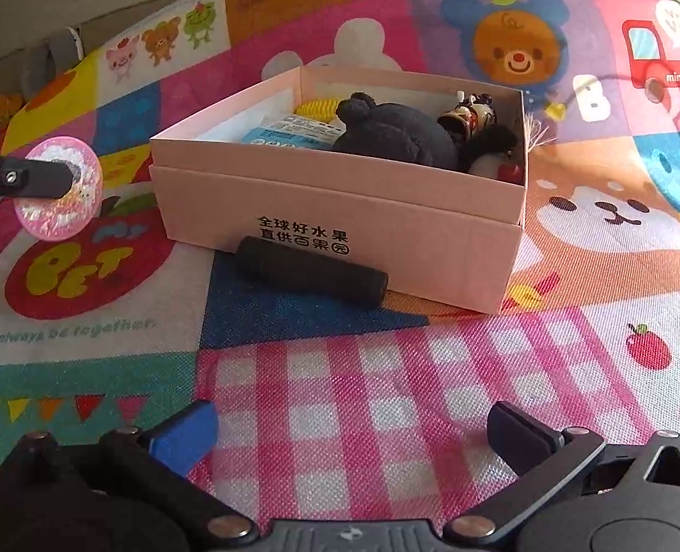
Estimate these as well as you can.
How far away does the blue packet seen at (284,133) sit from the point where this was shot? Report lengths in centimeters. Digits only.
25.4
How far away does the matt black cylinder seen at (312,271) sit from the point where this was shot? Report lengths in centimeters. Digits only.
19.7
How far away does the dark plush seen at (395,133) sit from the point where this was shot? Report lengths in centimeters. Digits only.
20.5
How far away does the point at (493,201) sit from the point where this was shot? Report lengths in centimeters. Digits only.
16.4
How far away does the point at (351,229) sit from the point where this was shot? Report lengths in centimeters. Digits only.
19.5
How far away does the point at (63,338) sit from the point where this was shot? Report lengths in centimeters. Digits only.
18.4
